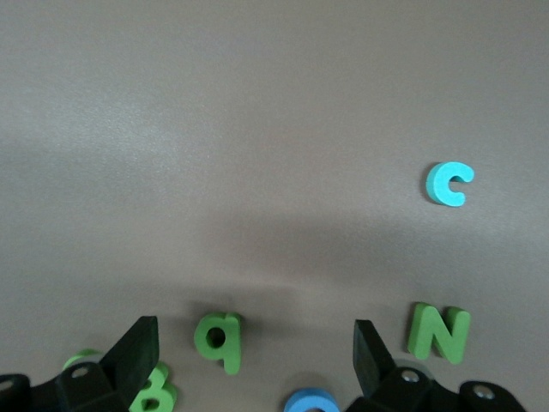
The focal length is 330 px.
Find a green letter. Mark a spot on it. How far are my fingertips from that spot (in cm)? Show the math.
Where the fingertips would meet: at (256, 335), depth ≈ 16.4 cm
Green letter: at (427, 324), depth ≈ 18.9 cm
Forward = object depth - fingertip depth = 18.9 - 16.4 = 2.5 cm
Right of the fingertips ≈ 9.7 cm
Down from the fingertips ≈ 0.3 cm
Straight-line distance = √(forward² + right² + down²) = √(2.5² + 9.7² + 0.3²) = 10.0 cm
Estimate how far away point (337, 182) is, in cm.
18.9
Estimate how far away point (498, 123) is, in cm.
19.4
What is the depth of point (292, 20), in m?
0.182
